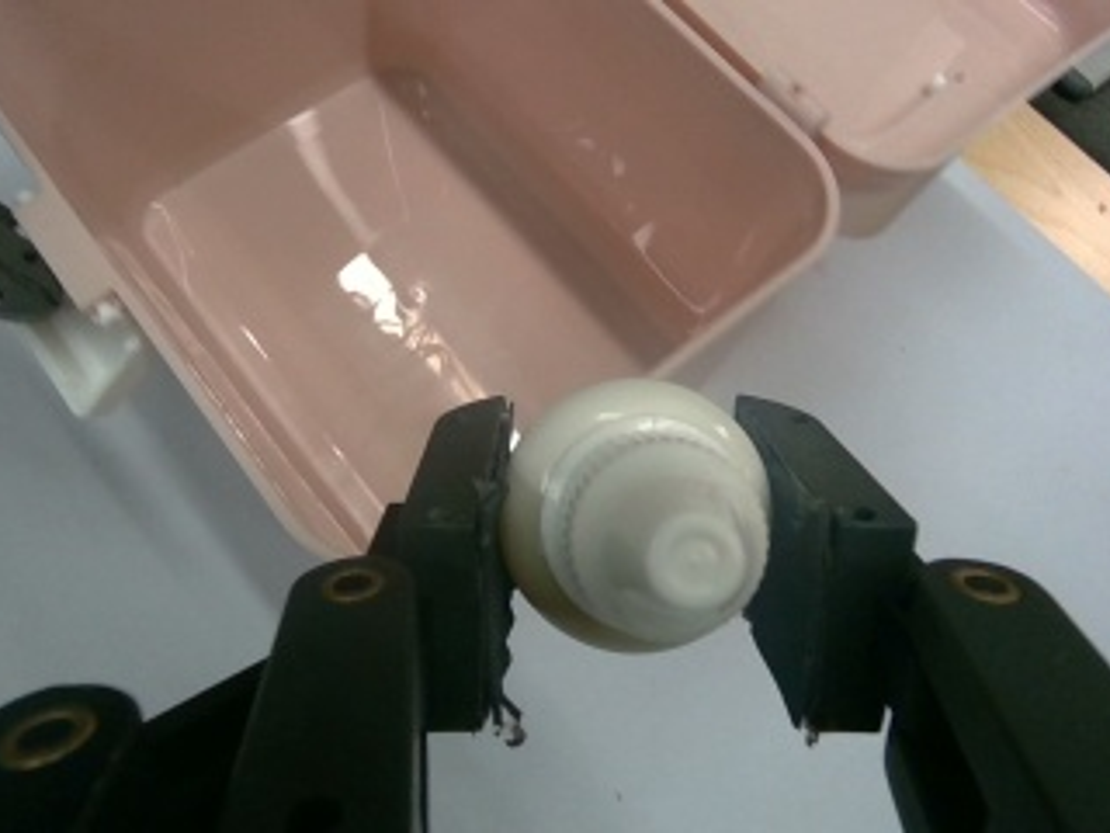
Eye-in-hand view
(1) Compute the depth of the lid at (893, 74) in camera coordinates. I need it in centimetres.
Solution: 25.0 centimetres
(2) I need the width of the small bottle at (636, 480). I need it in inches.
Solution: 1.1 inches
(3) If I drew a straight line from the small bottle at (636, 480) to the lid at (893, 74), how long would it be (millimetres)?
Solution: 236 millimetres
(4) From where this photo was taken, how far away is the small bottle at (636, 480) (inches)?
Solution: 3.0 inches
